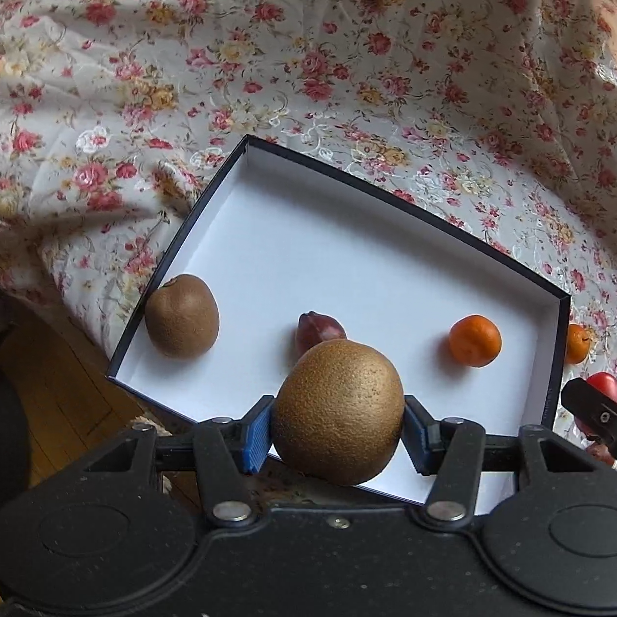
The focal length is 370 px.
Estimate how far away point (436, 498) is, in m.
0.063
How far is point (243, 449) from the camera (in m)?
0.095
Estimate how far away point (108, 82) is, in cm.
22.5
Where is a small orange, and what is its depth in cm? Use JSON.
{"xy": [474, 338], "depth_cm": 26.7}
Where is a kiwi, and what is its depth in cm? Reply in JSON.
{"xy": [338, 409], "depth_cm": 11.2}
